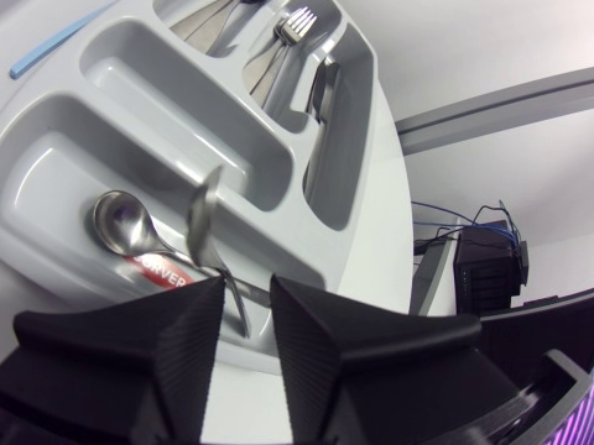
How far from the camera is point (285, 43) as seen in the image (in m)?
0.243

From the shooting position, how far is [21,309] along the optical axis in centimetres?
7.5

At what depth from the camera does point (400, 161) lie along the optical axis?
45.3 cm

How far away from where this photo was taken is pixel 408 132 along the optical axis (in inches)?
19.23

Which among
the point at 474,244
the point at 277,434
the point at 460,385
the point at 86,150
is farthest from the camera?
the point at 474,244

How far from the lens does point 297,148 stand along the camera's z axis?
0.528 ft

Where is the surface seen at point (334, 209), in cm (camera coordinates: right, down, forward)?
(2.8, -0.9, 20.9)

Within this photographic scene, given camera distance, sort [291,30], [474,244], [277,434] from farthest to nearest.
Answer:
[474,244], [291,30], [277,434]

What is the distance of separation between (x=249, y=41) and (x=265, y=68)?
39 millimetres

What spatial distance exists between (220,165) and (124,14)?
0.102m

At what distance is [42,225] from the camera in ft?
0.287

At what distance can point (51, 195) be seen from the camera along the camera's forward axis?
9.2 centimetres

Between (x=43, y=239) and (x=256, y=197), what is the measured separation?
0.388 feet

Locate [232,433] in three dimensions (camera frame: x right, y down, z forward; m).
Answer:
(-0.037, 0.147, 0.151)

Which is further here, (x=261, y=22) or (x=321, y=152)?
(x=321, y=152)

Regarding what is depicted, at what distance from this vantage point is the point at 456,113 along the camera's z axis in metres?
0.425

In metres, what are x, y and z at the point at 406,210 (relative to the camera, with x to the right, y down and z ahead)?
(0.181, -0.017, 0.438)

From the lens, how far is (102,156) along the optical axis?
0.103 m

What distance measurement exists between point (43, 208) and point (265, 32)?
0.750 feet

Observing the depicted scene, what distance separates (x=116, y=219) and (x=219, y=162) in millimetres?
70

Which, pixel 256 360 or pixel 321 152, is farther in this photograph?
pixel 321 152

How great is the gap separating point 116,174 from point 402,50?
0.668 meters
